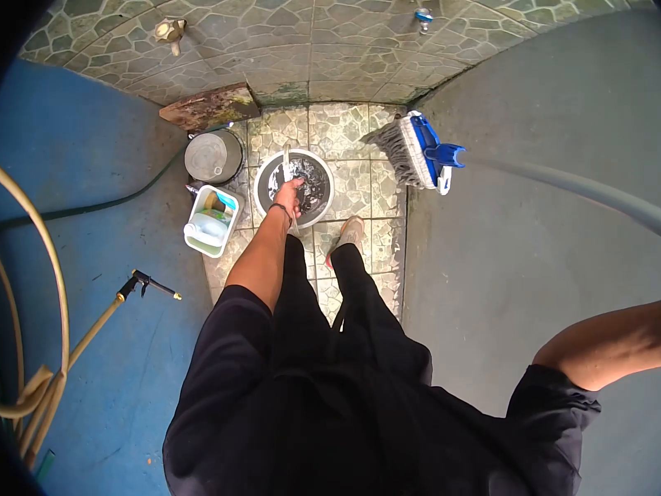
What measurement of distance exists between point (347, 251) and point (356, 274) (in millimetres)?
160

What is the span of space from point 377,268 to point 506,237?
0.867 metres

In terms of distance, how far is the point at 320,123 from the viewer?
3.794 ft

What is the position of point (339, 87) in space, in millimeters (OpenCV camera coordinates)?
(21, -668, 916)

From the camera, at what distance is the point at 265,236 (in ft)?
1.502

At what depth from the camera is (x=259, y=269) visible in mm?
396

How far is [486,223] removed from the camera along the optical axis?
2.147ft

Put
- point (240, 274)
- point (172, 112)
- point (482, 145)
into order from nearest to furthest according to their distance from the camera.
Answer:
point (240, 274) → point (482, 145) → point (172, 112)

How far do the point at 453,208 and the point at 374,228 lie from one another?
52.6 centimetres

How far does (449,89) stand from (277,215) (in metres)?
0.795

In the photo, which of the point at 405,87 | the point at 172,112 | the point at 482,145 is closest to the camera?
the point at 482,145

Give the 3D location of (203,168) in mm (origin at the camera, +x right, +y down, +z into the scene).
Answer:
(-547, -336, 957)

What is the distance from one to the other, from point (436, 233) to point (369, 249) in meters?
0.429

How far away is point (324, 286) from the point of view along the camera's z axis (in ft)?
4.525

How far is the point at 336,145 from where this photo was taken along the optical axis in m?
1.183

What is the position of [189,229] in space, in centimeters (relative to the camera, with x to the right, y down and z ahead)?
(-57.9, -7.9, 93.1)

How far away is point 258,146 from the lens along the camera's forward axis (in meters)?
1.147

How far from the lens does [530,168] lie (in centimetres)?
44.1

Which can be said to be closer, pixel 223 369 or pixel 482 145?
pixel 223 369

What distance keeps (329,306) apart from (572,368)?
1.279 m

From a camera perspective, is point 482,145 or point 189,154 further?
point 189,154

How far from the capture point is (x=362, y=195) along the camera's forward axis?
4.192ft

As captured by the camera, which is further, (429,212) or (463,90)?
(429,212)
